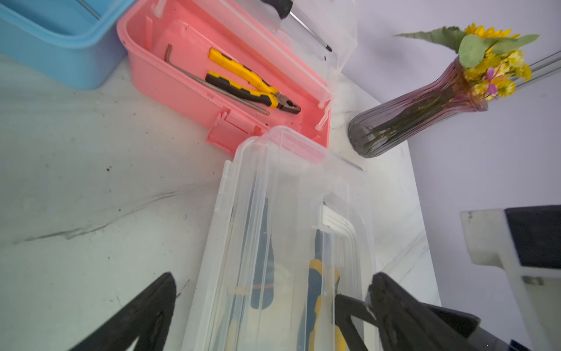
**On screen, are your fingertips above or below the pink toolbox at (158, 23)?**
below

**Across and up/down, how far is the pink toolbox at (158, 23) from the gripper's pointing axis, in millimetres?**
left: 149 mm, up: 133 mm

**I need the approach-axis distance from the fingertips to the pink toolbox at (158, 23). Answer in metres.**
around 0.238 m

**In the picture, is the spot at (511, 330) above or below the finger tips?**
below

